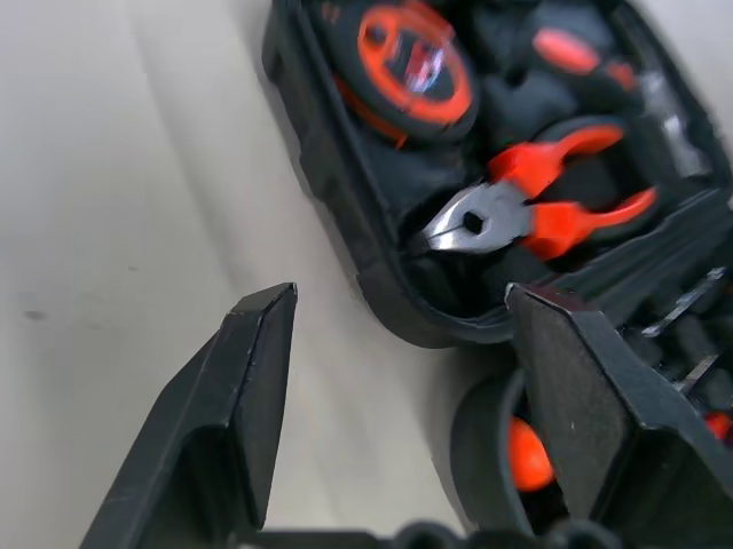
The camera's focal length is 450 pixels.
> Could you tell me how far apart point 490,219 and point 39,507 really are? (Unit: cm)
14.2 cm
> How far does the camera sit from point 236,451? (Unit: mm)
63 mm
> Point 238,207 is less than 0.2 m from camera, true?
Yes
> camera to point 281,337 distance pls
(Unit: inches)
3.8 in
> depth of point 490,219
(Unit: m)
0.150 m
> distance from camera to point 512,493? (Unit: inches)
5.0 in
